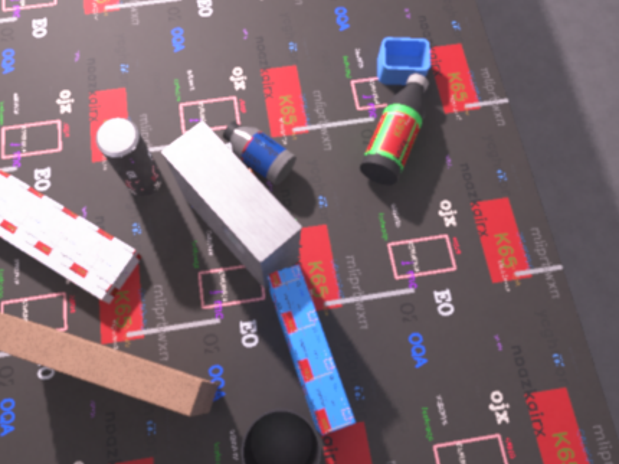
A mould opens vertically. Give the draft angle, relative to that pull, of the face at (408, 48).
About 2°
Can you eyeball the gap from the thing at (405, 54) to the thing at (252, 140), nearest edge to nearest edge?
About 19.6 cm
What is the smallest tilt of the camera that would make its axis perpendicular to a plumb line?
About 72°
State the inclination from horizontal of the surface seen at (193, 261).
About 0°
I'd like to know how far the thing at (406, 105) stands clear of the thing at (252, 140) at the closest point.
About 9.1 cm
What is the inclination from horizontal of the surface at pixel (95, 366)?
About 0°
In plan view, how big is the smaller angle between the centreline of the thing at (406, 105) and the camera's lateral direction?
About 66°
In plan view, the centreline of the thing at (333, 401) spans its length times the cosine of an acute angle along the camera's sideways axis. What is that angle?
About 70°
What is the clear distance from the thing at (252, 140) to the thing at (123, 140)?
About 10.2 cm
